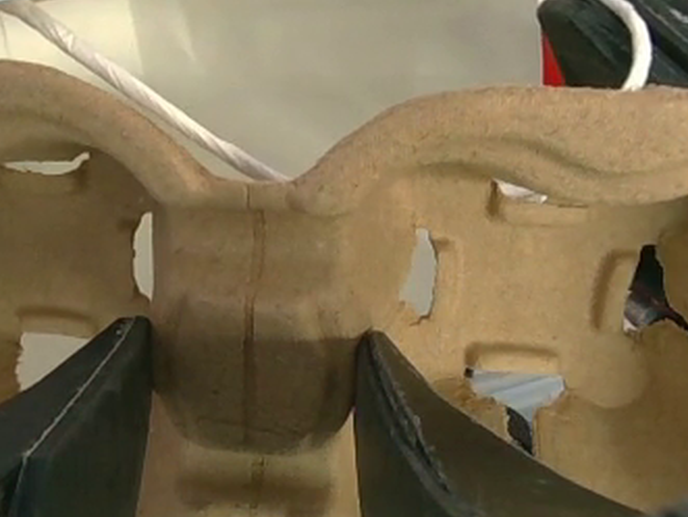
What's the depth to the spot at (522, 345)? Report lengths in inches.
Approximately 6.8in

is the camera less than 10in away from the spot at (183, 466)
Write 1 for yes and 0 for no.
1

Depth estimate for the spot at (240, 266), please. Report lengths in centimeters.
Approximately 13.4cm

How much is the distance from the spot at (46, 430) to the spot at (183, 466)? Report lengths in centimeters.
Approximately 6.6cm

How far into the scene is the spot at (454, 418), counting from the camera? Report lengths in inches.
Approximately 4.0in

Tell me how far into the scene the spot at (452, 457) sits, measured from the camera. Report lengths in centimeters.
Approximately 8.7cm

